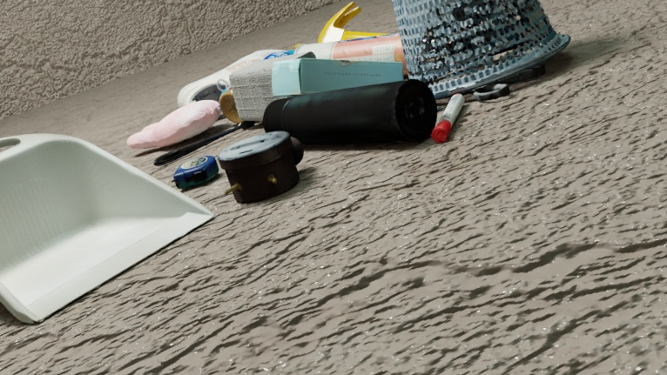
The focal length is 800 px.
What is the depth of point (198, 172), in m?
0.99
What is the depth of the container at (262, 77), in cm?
121.5
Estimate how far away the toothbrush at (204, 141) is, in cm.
120.7
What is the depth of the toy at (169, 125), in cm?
131.4
